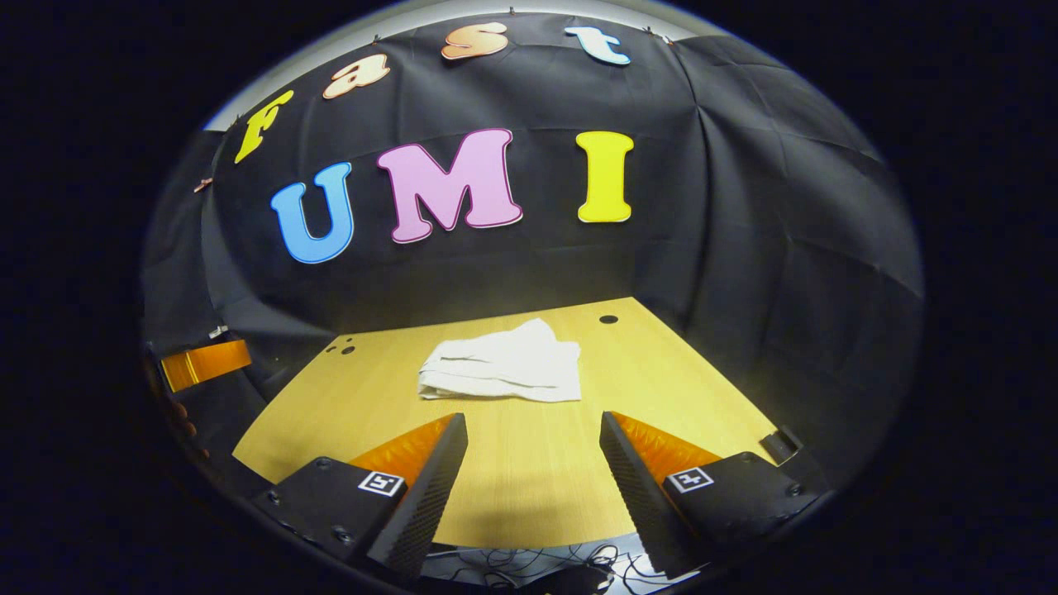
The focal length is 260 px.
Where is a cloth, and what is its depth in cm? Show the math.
Pixel: (516, 362)
Opposite edges: (428, 357), (577, 361)
Apparent size = sqrt((577 - 428)**2 + (361 - 357)**2) = 149 px
Real size ~ 33.8 cm
Distance = focal length * real size / apparent size = 260 * 33.8 / 149 = 59.0 cm
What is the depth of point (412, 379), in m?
0.58
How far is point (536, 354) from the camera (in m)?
0.60
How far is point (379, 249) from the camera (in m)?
0.68
